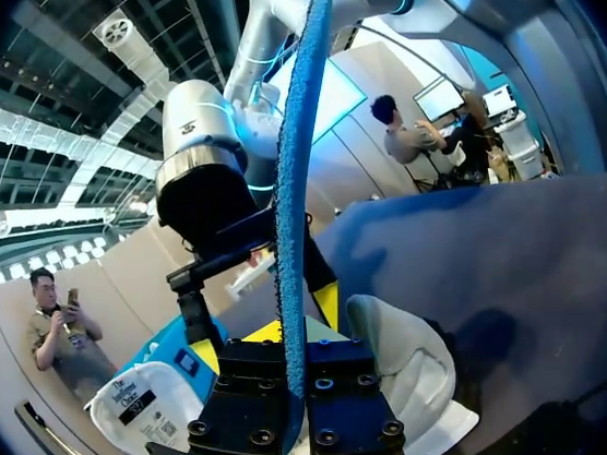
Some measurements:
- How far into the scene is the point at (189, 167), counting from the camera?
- 128 millimeters
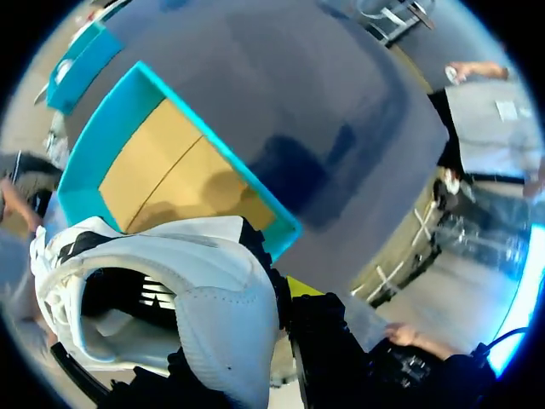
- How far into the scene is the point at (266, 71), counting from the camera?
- 309 millimeters
